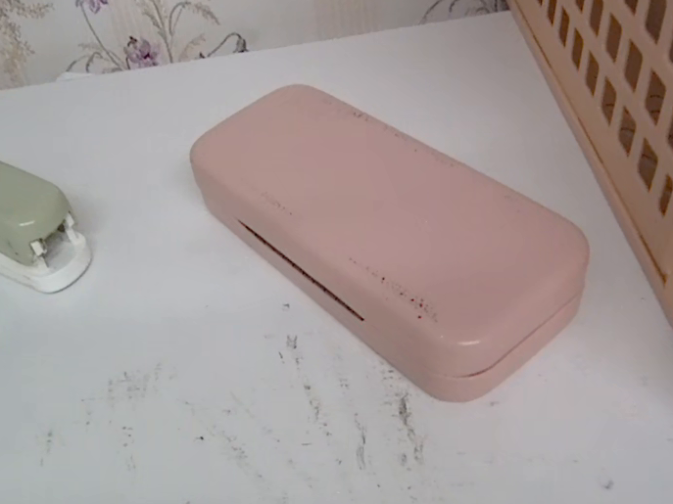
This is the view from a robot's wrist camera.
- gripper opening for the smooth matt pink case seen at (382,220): 7.2 cm
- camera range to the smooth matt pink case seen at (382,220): 23.3 cm
